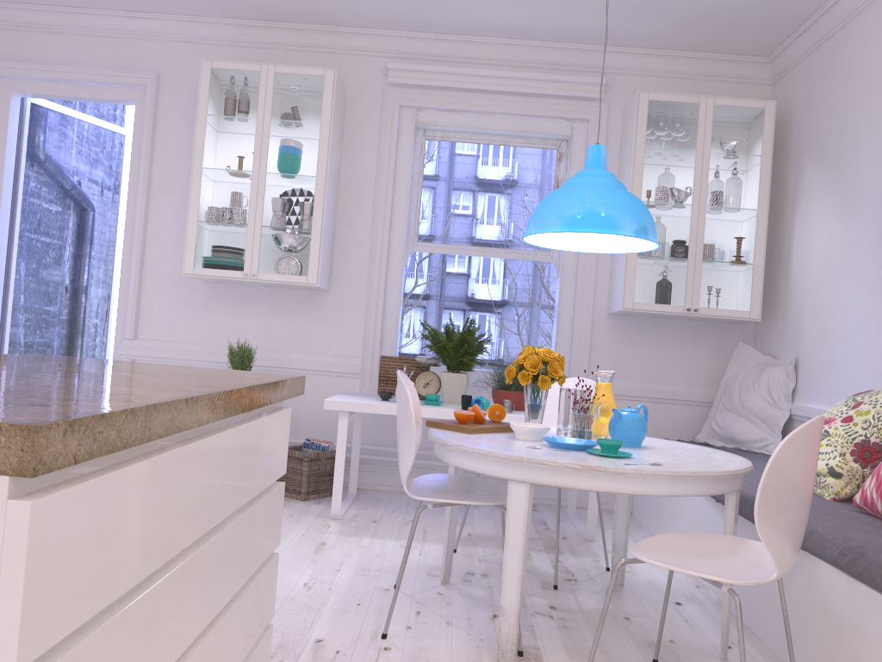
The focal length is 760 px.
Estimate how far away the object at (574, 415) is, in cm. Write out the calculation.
Edge pixels: (575, 387), (575, 437)
Physical span ≈ 19.5 cm
Span in the image = 437 - 387 = 50 px
Distance = focal length * physical span / span in the image = 760 * 19.5 / 50 = 296.4 cm
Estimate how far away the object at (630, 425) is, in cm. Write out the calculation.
Edge pixels: (628, 405), (628, 447)
Physical span ≈ 15.3 cm
Span in the image = 447 - 405 = 42 px
Distance = focal length * physical span / span in the image = 760 * 15.3 / 42 = 276.9 cm
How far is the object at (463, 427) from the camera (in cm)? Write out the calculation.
Edge pixels: (425, 424), (511, 429)
Physical span ≈ 33.7 cm
Span in the image = sqrt((511 - 425)^2 + (429 - 424)^2) = 86 px
Distance = focal length * physical span / span in the image = 760 * 33.7 / 86 = 297.8 cm
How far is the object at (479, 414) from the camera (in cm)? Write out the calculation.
Edge pixels: (454, 415), (505, 412)
Physical span ≈ 20.3 cm
Span in the image = sqrt((505 - 454)^2 + (415 - 412)^2) = 51 px
Distance = focal length * physical span / span in the image = 760 * 20.3 / 51 = 302.5 cm
